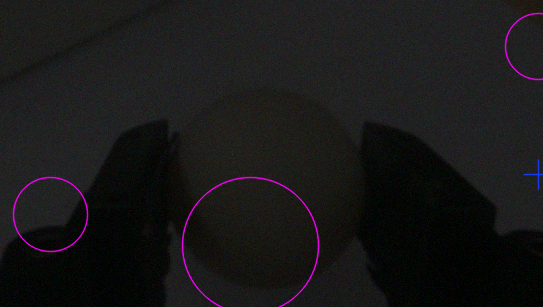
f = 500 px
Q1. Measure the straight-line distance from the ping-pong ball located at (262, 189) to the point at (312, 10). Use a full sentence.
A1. The vector from the ping-pong ball located at (262, 189) to the point at (312, 10) has a length of 9.5 inches.

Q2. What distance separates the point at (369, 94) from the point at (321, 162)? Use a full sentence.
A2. The distance from the point at (369, 94) to the point at (321, 162) is 7.9 inches.

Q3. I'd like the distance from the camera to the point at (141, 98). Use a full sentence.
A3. The camera is separated from the point at (141, 98) by 10.3 inches.

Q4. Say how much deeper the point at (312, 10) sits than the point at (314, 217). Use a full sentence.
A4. The point at (312, 10) sits deeper in the scene than the point at (314, 217), by 8.6 inches.

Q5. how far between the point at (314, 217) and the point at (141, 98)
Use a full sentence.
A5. The estimated distance from the point at (141, 98) to the point at (314, 217) is 7.6 inches.

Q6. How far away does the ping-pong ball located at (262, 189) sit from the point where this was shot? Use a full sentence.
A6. Along the camera's viewing axis, the ping-pong ball located at (262, 189) is 3.5 inches out.

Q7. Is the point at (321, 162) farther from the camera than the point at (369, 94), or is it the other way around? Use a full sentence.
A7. For the point at (321, 162) versus the point at (369, 94), the deeper object is the point at (369, 94).

